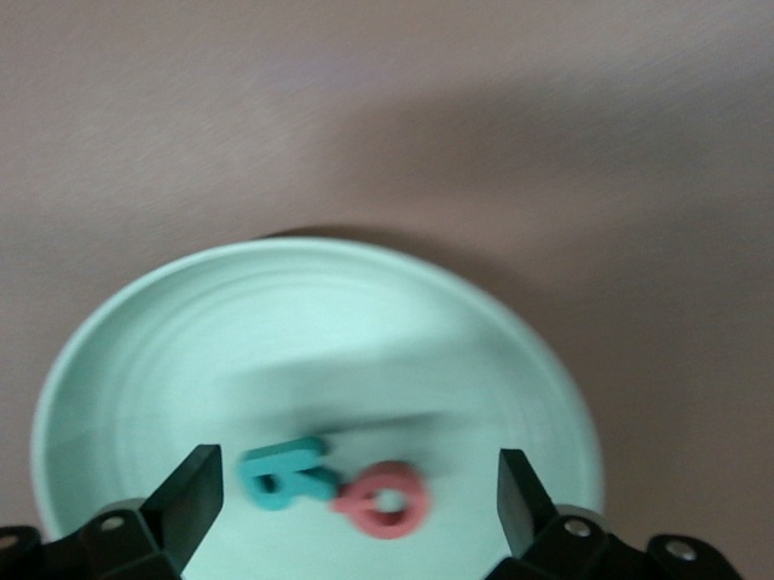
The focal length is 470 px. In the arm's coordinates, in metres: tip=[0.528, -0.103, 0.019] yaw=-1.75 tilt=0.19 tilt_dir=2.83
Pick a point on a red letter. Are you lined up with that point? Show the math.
Red letter: at (385, 496)
Where the gripper would land: (366, 436)
Gap right in the picture ≈ 0.007 m
Gap up in the picture ≈ -0.026 m
Picture right, in the arm's axes = (cos(yaw), sin(yaw)) = (cos(-1.75), sin(-1.75)) = (-0.178, -0.984)
Picture up, in the arm's axes = (-sin(yaw), cos(yaw)) = (0.984, -0.178)
Move = gap right × picture right + gap up × picture up = 0.007 × (-0.178, -0.984) + (-0.026) × (0.984, -0.178) = (-0.027, -0.002) m
New position = tip + move = (0.528, -0.103) + (-0.027, -0.002) = (0.501, -0.105) m
Length of the move = √((-0.027)² + (-0.002)²) = 0.027 m
Lined up (within 0.02 m)? 0.027 ≥ 0.02, so no
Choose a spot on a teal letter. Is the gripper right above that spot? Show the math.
Teal letter: at (287, 475)
Where the gripper would land: (366, 436)
Gap right in the picture ≈ -0.031 m
Gap up in the picture ≈ -0.012 m
Picture right, in the arm's axes = (cos(yaw), sin(yaw)) = (cos(-1.75), sin(-1.75)) = (-0.178, -0.984)
Picture up, in the arm's axes = (-sin(yaw), cos(yaw)) = (0.984, -0.178)
Move = gap right × picture right + gap up × picture up = -0.031 × (-0.178, -0.984) + (-0.012) × (0.984, -0.178) = (-0.006, 0.033) m
New position = tip + move = (0.528, -0.103) + (-0.006, 0.033) = (0.522, -0.070) m
Length of the move = √((-0.006)² + 0.033²) = 0.034 m
Lined up (within 0.02 m)? 0.034 ≥ 0.02, so no
